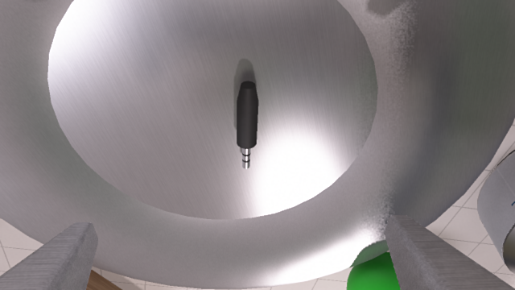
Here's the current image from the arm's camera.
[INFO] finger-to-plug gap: 0.04 metres
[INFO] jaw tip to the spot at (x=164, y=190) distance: 0.07 metres
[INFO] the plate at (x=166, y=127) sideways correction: left by 0.03 metres
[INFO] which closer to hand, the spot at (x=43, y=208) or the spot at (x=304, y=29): the spot at (x=304, y=29)
